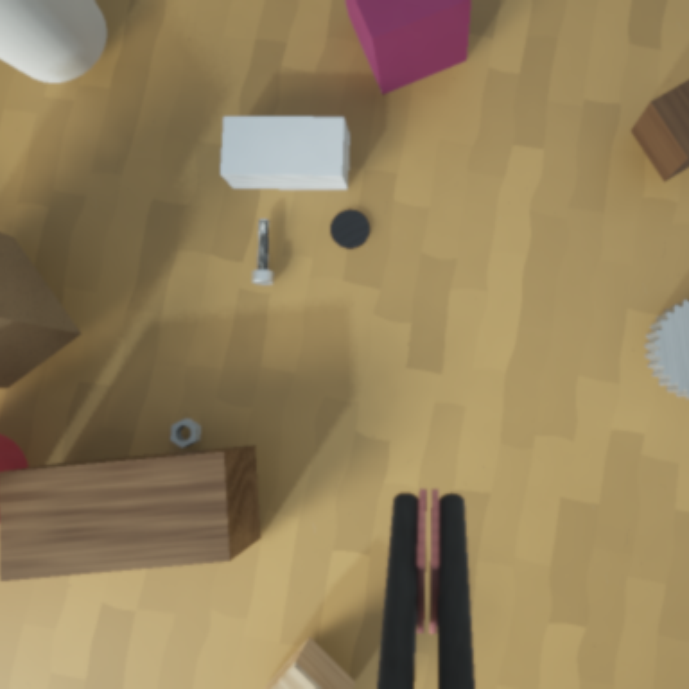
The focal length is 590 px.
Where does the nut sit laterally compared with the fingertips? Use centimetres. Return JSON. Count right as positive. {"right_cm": -13.3}
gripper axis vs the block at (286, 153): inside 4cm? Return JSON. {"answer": false}
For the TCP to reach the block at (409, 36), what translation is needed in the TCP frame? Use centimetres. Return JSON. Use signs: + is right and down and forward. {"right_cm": -1.2, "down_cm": -7.1, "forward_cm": 24.6}
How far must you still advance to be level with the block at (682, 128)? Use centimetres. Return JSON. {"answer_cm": 22.8}
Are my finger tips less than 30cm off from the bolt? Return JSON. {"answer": true}
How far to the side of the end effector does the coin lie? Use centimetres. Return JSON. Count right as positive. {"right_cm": -4.5}
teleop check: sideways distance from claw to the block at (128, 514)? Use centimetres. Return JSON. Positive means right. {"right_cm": -13.6}
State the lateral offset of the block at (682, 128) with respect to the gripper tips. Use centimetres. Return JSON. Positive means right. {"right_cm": 12.4}
